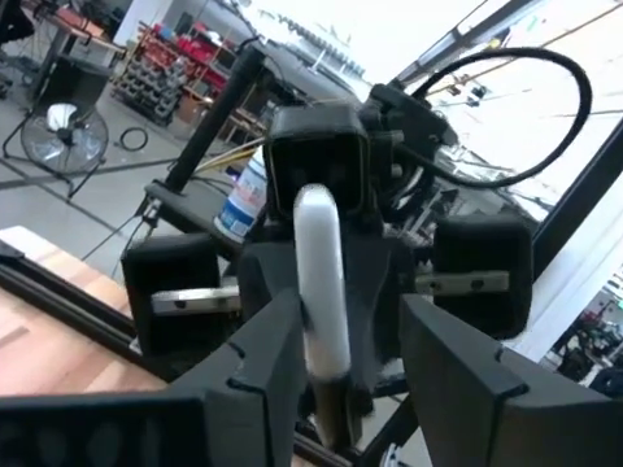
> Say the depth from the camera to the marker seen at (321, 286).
roughly 11.0 cm
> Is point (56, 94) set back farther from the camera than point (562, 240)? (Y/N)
Y
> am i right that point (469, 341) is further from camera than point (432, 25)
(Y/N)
N
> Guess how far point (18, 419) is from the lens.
roughly 3.6 cm
